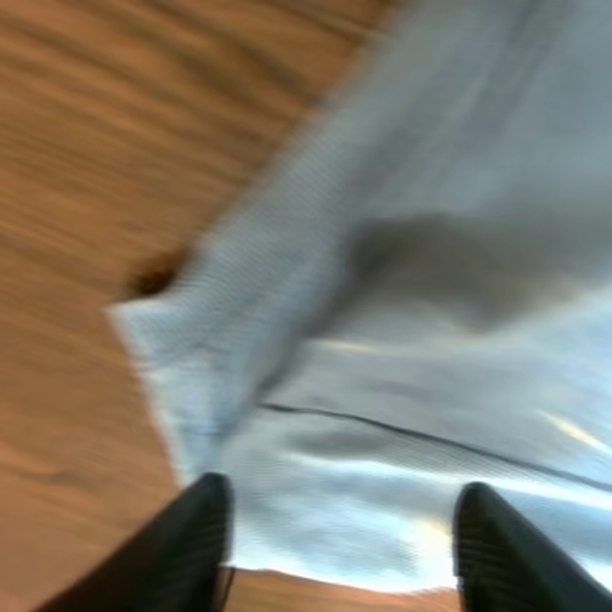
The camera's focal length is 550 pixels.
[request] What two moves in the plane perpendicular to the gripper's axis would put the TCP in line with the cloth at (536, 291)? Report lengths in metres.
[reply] Move 0.040 metres to the right and 0.024 metres up.
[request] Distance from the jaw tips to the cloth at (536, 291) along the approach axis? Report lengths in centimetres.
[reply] Approximately 3.5 centimetres.
